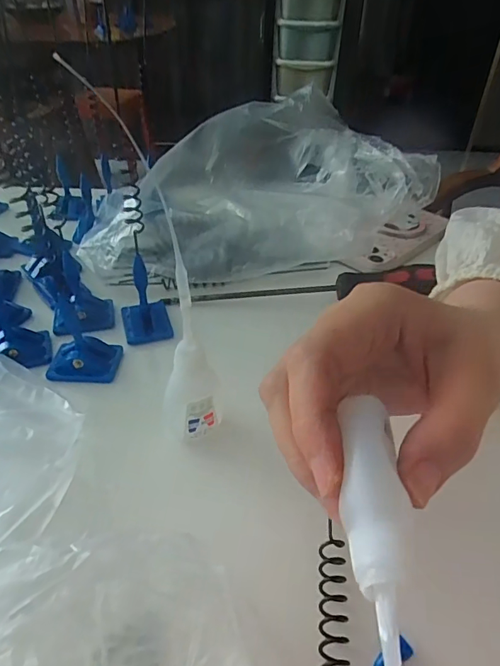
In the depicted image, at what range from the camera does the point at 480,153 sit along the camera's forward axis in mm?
2331

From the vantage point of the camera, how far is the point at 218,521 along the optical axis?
24.0cm

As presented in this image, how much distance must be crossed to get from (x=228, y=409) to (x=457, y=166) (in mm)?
2677

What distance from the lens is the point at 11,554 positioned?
156 millimetres

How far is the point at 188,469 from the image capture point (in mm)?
261

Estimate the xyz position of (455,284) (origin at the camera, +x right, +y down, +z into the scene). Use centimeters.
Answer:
(13.3, -3.1, 29.7)

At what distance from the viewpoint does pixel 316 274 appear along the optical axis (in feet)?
1.35

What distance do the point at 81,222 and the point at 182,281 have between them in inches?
11.52

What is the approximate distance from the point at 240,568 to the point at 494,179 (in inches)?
37.35

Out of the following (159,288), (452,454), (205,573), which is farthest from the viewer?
(159,288)

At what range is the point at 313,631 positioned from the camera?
0.624 feet

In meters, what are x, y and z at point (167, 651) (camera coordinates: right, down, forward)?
(-0.034, 0.129, 0.186)

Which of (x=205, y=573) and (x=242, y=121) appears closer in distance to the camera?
(x=205, y=573)

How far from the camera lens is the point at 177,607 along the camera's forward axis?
19.7cm

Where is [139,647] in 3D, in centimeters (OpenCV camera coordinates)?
(-4.5, 12.8, 18.7)

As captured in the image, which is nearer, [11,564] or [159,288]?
[11,564]

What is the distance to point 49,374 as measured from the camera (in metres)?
0.31

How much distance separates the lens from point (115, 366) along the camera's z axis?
316mm

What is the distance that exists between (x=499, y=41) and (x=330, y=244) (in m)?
1.68

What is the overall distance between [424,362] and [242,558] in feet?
0.42

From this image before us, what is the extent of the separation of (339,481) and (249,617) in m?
0.09

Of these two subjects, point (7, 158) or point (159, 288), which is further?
point (7, 158)

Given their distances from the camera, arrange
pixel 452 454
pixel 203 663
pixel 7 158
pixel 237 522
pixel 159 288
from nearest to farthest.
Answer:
pixel 452 454, pixel 203 663, pixel 237 522, pixel 159 288, pixel 7 158
